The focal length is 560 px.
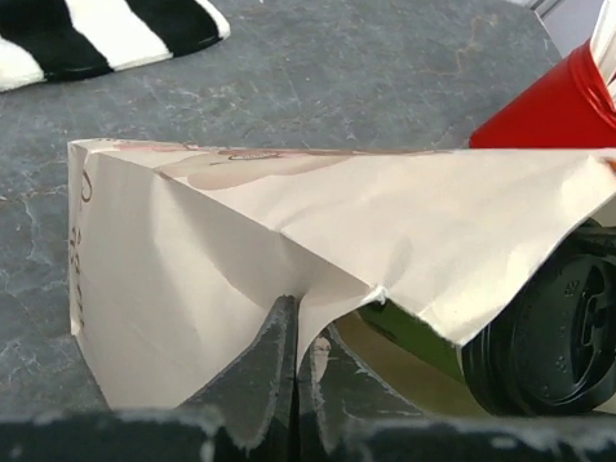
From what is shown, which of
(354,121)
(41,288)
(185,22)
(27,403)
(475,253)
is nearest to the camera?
(475,253)

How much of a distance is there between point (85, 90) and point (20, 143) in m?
0.07

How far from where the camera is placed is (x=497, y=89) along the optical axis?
0.71m

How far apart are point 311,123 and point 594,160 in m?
0.40

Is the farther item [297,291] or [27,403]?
[27,403]

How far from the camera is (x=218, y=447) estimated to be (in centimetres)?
3.6

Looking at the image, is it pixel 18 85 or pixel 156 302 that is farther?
pixel 18 85

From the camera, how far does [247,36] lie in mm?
518

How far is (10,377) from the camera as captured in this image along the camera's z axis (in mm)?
294

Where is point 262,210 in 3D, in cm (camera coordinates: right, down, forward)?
(-1.1, -0.5, 14.0)

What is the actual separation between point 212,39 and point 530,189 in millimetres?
414

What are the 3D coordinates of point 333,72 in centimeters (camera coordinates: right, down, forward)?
(2.5, -15.6, 55.6)

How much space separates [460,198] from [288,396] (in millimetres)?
63

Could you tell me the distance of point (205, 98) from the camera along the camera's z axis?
45.7 centimetres

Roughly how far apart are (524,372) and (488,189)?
0.11 meters

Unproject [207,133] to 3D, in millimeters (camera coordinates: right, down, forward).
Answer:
(-79, -76, 440)

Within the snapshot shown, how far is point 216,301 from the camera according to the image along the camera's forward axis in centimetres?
15.5

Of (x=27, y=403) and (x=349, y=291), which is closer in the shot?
(x=349, y=291)

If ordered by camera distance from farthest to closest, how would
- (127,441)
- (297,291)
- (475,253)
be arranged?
(297,291)
(475,253)
(127,441)

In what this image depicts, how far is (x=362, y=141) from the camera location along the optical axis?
53.0 centimetres

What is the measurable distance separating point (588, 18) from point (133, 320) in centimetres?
91.4

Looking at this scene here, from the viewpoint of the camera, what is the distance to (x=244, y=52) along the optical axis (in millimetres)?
506

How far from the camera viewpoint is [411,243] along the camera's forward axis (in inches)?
4.61
